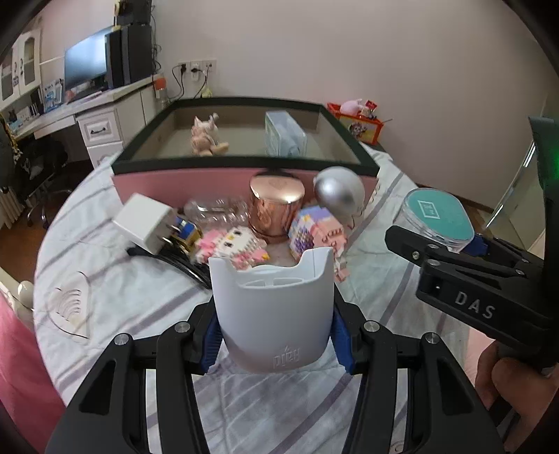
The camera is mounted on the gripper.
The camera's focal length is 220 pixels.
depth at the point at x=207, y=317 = 8.2 centimetres
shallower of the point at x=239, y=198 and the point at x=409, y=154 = the point at x=239, y=198
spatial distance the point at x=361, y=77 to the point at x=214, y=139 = 131.1 centimetres
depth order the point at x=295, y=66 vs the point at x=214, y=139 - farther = the point at x=295, y=66
